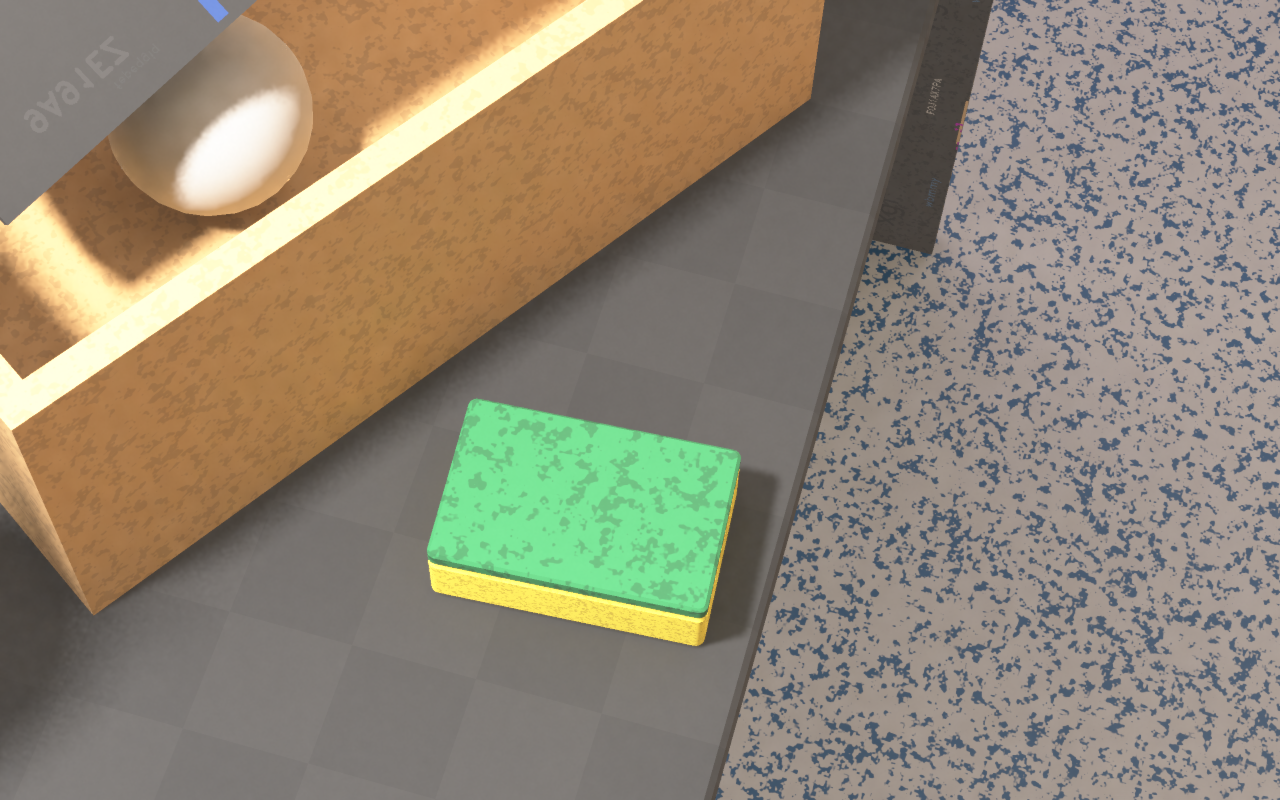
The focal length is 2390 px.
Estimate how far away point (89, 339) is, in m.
0.637
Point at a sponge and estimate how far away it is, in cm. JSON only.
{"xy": [584, 521], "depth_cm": 71.7}
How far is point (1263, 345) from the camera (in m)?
1.835
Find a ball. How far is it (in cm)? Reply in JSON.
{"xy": [221, 126], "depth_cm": 74.5}
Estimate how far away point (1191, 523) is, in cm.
176.0
